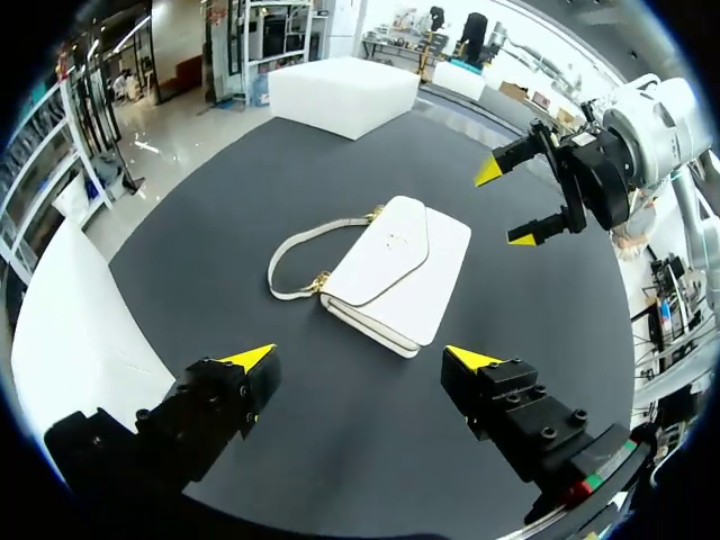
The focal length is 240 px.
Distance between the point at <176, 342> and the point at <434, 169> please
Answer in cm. 61.0 centimetres.
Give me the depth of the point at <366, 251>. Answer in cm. 29.4 centimetres.
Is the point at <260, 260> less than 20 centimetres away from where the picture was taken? No.
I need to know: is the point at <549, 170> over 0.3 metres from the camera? Yes.
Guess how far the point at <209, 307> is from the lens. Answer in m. 0.279 metres.
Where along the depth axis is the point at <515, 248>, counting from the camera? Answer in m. 0.417 metres.
